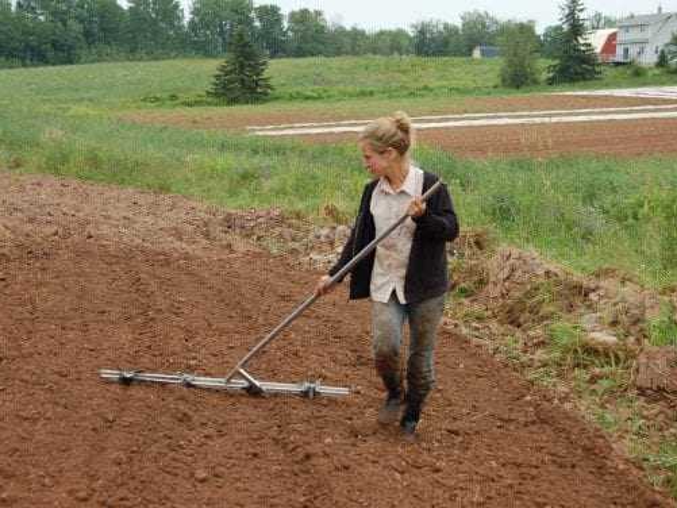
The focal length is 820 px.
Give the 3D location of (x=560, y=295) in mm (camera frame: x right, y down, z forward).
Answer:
(1861, 346, 6942)

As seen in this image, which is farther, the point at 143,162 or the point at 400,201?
the point at 143,162

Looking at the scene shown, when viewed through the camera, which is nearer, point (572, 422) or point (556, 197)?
point (572, 422)

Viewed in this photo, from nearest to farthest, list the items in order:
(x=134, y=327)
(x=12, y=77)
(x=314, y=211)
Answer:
(x=134, y=327) → (x=314, y=211) → (x=12, y=77)

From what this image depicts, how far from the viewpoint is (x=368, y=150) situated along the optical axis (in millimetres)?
4006

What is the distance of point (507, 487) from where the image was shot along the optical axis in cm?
416

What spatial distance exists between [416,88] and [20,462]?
4683 centimetres

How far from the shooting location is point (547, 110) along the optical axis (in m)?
33.3

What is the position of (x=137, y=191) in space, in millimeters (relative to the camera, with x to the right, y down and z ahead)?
(-3136, -979, 12775)

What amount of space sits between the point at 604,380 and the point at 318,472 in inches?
99.8

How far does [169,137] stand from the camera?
20362 mm

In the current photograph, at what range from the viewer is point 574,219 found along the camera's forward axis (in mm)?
9926

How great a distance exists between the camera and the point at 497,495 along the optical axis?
13.3 ft

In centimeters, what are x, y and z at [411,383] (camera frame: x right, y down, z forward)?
(39, 69, 444)

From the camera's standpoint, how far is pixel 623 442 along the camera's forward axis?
4.87m

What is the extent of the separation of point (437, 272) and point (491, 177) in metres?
8.86

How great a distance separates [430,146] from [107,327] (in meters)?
15.4

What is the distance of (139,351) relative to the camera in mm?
5695

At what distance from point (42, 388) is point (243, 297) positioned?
270cm

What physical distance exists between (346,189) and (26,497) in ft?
29.3

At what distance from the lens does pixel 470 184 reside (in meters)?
12.7

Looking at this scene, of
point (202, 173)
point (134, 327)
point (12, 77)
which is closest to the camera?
point (134, 327)

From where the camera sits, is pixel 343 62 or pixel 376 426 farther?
pixel 343 62
